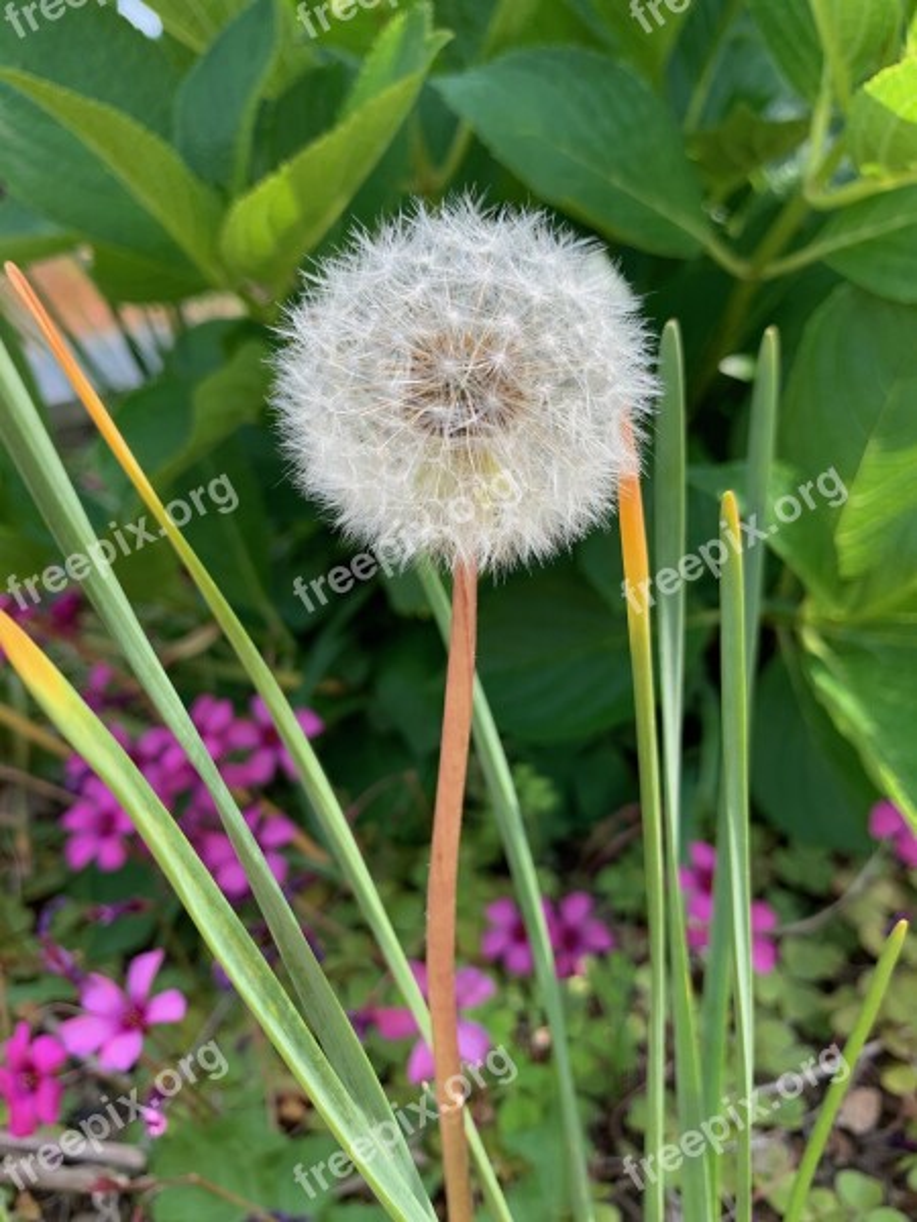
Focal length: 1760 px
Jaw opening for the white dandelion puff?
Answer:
About 5.2 centimeters
